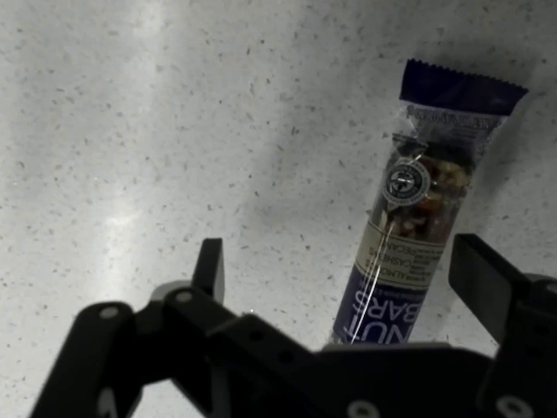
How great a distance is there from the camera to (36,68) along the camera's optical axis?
0.571ft

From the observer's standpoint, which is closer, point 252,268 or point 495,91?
point 495,91

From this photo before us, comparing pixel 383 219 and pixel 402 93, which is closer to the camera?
pixel 402 93

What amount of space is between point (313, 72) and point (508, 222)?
0.111 meters

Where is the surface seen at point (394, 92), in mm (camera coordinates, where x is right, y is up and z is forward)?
(47, 47, 175)

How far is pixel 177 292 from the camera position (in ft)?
0.373

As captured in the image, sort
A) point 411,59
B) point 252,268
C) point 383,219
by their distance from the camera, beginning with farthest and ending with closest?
point 252,268
point 383,219
point 411,59

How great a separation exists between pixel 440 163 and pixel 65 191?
167mm

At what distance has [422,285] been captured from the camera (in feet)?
0.624

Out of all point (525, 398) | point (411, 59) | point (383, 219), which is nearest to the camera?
point (525, 398)

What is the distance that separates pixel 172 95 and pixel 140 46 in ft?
0.075

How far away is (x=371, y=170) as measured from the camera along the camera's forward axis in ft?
0.618

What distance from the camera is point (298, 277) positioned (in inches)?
8.36

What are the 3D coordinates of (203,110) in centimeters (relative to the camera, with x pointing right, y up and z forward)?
(-3.2, 4.2, 17.9)

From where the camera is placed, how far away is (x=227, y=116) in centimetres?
18.0

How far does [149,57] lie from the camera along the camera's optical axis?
0.171 m

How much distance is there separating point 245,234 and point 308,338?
7.0 cm

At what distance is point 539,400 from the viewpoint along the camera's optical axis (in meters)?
0.073

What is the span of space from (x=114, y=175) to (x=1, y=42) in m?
0.070

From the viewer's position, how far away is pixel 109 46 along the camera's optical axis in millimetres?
170

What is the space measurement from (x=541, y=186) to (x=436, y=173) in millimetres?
55

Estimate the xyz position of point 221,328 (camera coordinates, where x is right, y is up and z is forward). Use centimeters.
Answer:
(-1.3, -2.6, 9.3)

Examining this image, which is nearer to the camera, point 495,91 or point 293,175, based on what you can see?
point 495,91
